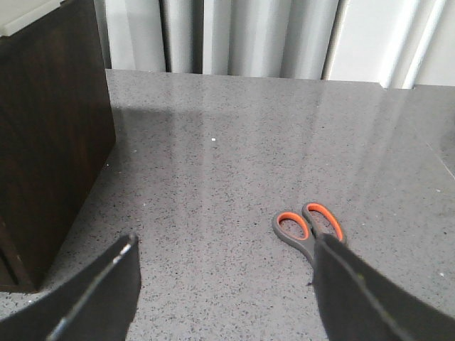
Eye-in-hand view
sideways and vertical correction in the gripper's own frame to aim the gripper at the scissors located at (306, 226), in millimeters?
90 millimeters right and 135 millimeters down.

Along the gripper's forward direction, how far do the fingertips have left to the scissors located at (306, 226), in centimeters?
About 24.5 centimeters.

